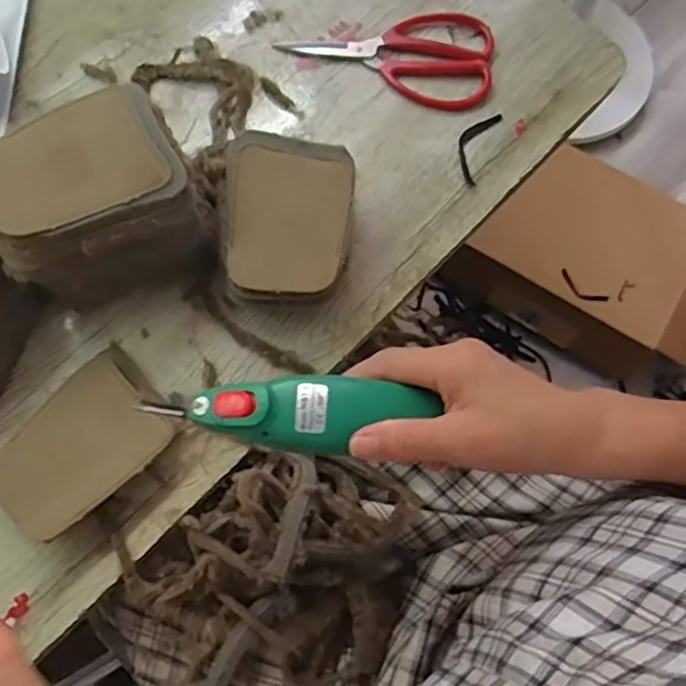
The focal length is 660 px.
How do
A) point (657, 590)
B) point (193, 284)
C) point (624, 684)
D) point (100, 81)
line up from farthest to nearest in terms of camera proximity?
point (100, 81), point (193, 284), point (657, 590), point (624, 684)

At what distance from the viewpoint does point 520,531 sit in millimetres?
488

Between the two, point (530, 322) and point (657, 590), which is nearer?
point (657, 590)

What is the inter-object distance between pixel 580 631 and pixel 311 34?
1.772ft

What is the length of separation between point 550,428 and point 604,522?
0.186 ft

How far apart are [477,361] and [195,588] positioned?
253 millimetres

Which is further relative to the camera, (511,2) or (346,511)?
(511,2)

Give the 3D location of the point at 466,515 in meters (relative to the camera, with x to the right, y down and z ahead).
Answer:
(0.092, 0.128, 0.495)

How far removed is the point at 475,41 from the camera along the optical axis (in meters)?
0.606

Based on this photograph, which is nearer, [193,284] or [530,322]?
[193,284]

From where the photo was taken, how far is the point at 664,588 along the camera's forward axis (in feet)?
0.891

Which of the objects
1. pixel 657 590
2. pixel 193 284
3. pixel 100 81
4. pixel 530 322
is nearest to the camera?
pixel 657 590

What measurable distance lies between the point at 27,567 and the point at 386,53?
1.669ft

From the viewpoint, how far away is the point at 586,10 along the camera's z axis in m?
1.047

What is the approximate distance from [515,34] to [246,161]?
29.6cm

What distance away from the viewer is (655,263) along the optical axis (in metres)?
1.021

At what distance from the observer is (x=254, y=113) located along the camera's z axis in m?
0.591

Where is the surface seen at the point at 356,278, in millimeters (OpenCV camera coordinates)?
(11, -52, 531)

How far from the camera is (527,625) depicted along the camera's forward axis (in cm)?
29.3

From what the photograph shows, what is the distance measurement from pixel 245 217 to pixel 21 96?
0.265 m

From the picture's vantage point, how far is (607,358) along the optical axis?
1.028m

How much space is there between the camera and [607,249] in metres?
0.999

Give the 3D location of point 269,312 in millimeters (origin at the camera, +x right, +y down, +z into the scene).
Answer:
(-58, -24, 517)
